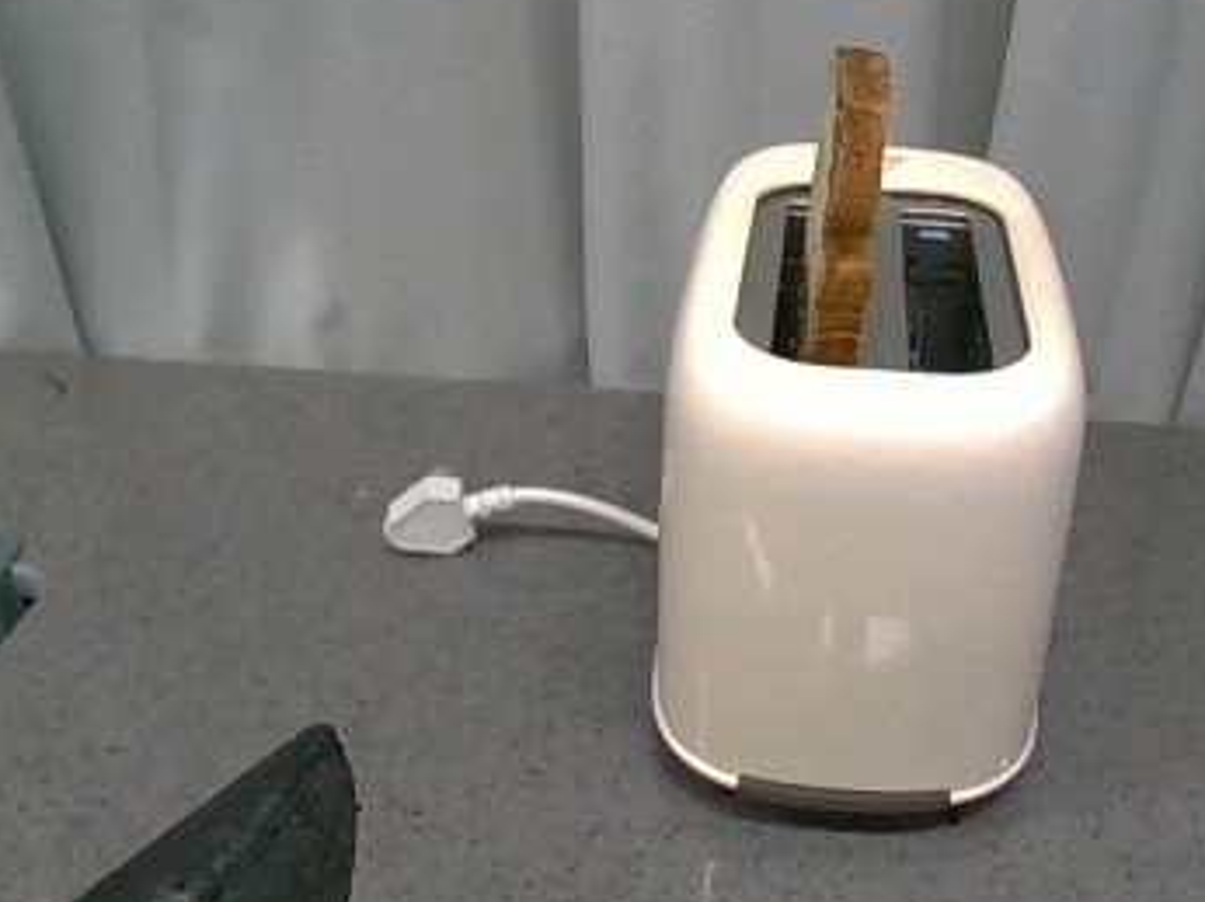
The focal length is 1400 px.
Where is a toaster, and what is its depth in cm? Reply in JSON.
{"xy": [861, 520], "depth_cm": 40.6}
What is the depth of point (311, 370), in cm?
73.3
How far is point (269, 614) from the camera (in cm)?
56.1
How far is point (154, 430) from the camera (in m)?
0.675
